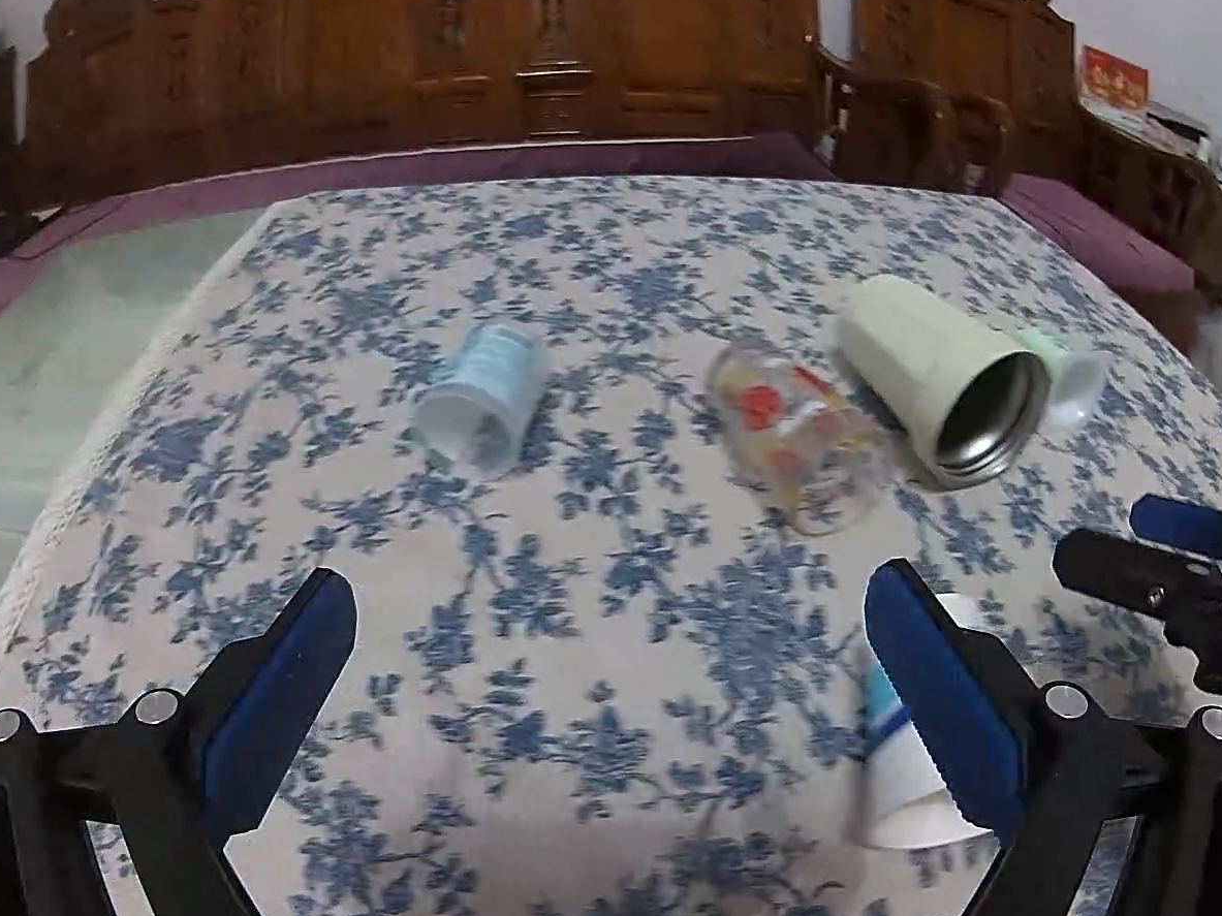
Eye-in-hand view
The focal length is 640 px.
<question>Trimming the image upward from its lower edge, which of the white paper cup near 901,763 or the cream steel-lined tumbler is the last to be trimmed off?</question>
<answer>the cream steel-lined tumbler</answer>
<question>With a depth crop keeping only points closer than some threshold, which of the white paper cup near 901,763 or the light-blue plastic cup near 480,396 could be kept while the other is removed?</question>
<answer>the white paper cup</answer>
<question>For a loop over y counting down from height-1 in top-left-origin pixel coordinates, which is reached first, the small pale-green cup near 1067,377 or the white paper cup near 901,763?</question>
<answer>the white paper cup</answer>
<question>In an unmirrored copy of the camera image, which side of the light-blue plastic cup near 480,396 would the cream steel-lined tumbler appear on: left or right?</question>
<answer>right</answer>
<question>Sweeping across the image from its left edge, which of the small pale-green cup near 1067,377 or the light-blue plastic cup near 480,396 would the gripper draw level with first?</question>
<answer>the light-blue plastic cup</answer>
<question>Consider two claims. First: the white paper cup near 901,763 is farther from the lens than the cream steel-lined tumbler. Second: the cream steel-lined tumbler is farther from the lens than the white paper cup near 901,763. Which one is correct, the first claim or the second claim?</question>
<answer>the second claim</answer>
